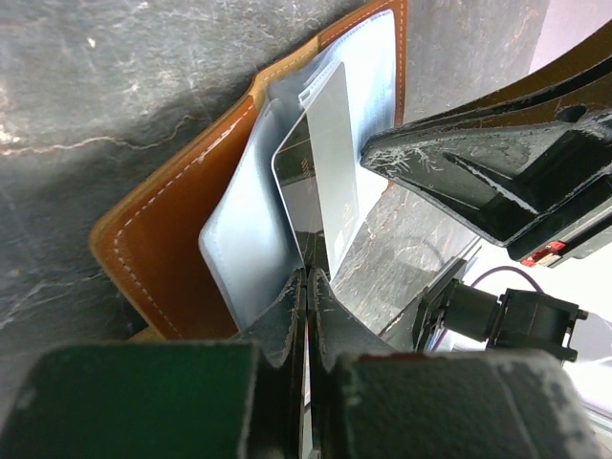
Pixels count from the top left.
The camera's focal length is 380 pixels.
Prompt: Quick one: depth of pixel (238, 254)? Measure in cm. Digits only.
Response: 11.7

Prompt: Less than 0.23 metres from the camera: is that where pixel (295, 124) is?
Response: yes

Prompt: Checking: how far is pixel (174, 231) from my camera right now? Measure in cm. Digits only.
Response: 10.2

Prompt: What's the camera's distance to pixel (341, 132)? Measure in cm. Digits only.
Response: 15.3

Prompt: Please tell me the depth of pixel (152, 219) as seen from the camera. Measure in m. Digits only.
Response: 0.095

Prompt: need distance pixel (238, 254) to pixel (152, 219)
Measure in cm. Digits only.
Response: 3.0

